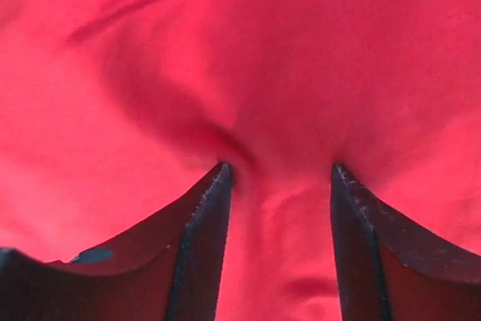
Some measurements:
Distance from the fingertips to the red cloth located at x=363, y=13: 6.1 cm.
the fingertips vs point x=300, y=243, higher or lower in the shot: Higher.
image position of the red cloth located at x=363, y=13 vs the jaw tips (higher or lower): Higher.
